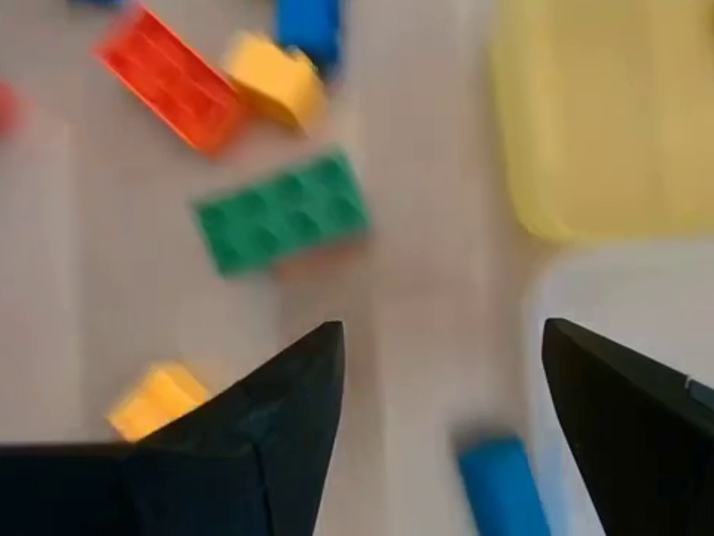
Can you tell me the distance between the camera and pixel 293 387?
72mm

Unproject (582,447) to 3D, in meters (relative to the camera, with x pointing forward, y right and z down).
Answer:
(0.086, 0.042, 0.033)

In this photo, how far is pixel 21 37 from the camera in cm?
25.0

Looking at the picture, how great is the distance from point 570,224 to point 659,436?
0.558 feet

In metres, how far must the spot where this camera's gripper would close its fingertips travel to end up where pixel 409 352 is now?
0.118

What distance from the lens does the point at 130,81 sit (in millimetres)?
220

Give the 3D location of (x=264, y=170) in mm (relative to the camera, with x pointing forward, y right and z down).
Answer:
(235, -44, -46)

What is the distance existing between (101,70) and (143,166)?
5.2 cm

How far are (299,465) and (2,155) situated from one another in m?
0.253

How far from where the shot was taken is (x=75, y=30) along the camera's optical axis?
0.247m

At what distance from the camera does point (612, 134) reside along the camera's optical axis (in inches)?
8.64

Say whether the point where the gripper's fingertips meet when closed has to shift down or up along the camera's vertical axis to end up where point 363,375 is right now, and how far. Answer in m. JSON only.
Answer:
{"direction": "down", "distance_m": 0.031}

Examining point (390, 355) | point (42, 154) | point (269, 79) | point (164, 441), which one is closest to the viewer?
point (164, 441)

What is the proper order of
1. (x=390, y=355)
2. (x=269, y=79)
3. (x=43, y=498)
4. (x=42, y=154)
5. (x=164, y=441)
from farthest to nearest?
(x=42, y=154), (x=390, y=355), (x=269, y=79), (x=164, y=441), (x=43, y=498)

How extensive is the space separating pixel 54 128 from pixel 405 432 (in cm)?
22.3

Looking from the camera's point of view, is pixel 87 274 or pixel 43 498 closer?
pixel 43 498

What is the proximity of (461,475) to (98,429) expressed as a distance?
0.170 meters

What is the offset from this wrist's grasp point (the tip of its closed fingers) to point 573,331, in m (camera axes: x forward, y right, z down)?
(-0.013, 0.025, -0.006)

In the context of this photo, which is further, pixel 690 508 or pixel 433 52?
pixel 433 52

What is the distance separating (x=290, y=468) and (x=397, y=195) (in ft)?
0.566

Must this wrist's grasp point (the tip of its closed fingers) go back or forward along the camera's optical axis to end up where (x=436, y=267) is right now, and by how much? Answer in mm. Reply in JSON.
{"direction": "forward", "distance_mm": 117}

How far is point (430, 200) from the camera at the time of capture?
227 mm

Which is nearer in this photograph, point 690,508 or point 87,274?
point 690,508

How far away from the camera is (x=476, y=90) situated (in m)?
0.227

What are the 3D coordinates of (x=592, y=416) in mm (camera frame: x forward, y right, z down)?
(82, 42, 26)

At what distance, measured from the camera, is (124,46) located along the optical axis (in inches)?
8.72

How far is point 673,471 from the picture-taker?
0.062 metres
